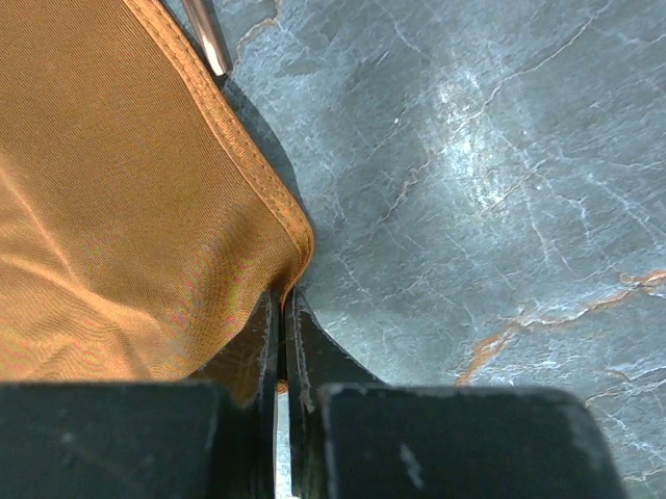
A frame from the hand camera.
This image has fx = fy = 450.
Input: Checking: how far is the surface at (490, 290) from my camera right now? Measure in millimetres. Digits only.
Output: 144
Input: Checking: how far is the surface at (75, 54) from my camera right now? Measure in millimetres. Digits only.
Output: 121
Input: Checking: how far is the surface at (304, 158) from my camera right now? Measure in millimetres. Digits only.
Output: 131
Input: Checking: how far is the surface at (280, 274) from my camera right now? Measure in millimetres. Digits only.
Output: 146
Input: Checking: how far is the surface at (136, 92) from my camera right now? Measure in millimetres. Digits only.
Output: 124
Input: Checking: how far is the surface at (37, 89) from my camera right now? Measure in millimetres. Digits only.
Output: 126
